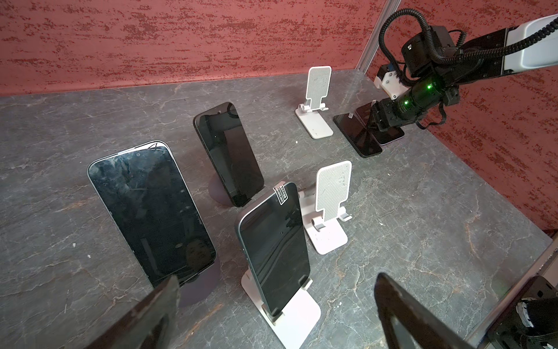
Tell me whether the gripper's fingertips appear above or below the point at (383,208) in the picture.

Below.

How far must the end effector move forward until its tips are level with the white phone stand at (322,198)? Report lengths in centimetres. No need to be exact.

19 centimetres.

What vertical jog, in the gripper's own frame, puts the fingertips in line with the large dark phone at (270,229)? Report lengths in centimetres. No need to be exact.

Down: 4 centimetres.

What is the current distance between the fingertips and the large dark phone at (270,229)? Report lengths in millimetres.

91 millimetres.

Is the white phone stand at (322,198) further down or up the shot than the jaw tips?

Up.

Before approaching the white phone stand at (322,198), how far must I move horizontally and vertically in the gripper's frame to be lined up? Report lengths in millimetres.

Right: 73 millimetres / down: 78 millimetres.

